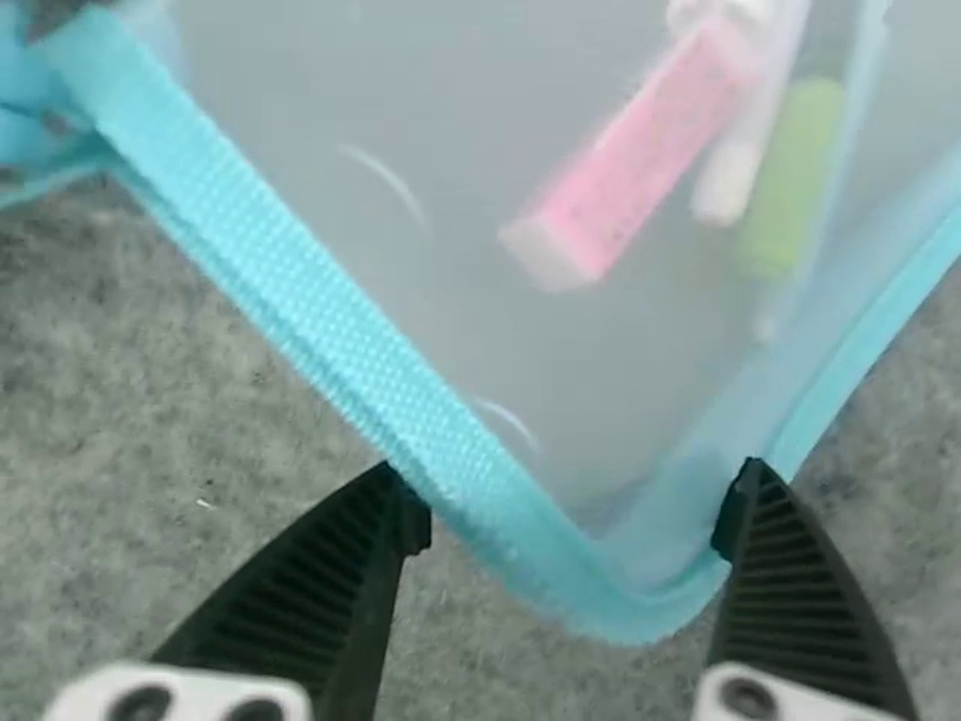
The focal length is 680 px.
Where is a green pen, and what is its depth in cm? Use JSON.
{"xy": [789, 181], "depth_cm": 16.9}
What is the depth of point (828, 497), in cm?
17.6
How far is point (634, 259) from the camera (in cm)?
16.3
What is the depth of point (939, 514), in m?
0.181
